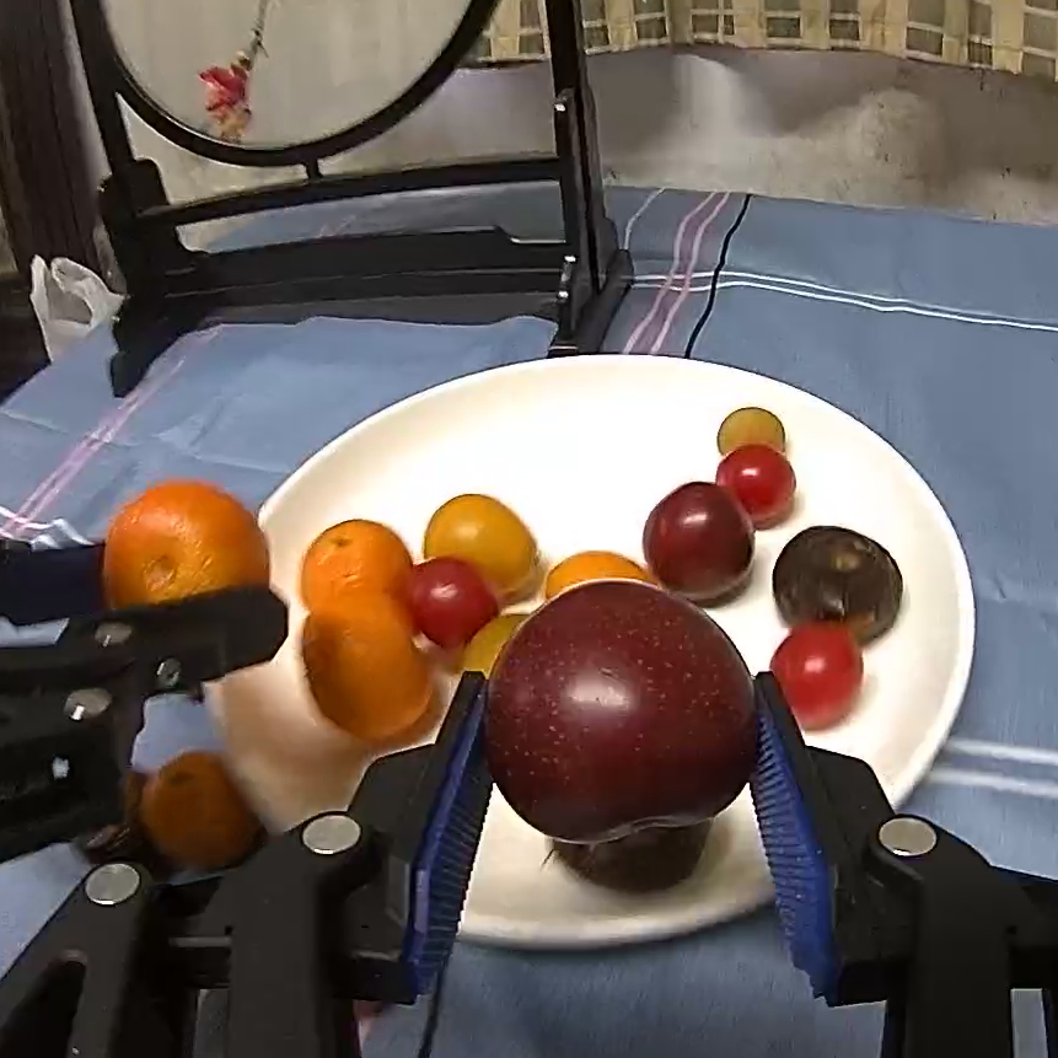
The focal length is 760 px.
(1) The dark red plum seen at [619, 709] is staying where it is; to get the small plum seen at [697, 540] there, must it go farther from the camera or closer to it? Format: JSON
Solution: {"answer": "closer"}
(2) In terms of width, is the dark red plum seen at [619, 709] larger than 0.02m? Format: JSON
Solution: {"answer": true}
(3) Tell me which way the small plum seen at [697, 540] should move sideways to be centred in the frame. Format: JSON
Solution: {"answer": "left"}
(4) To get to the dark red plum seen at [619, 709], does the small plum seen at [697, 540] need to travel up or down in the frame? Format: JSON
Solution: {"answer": "down"}
